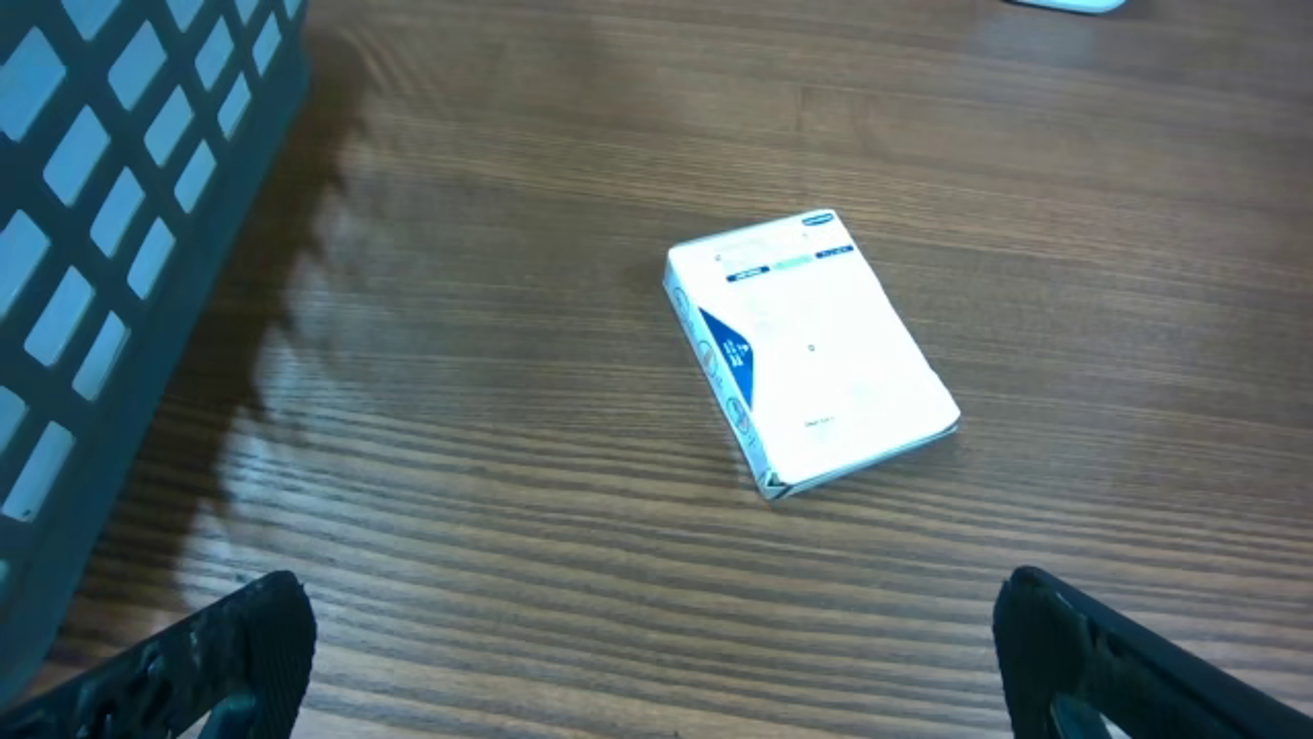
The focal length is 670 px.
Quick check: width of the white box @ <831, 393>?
3.2 in wide.
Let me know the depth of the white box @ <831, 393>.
The white box @ <831, 393> sits about 9.8 in away.
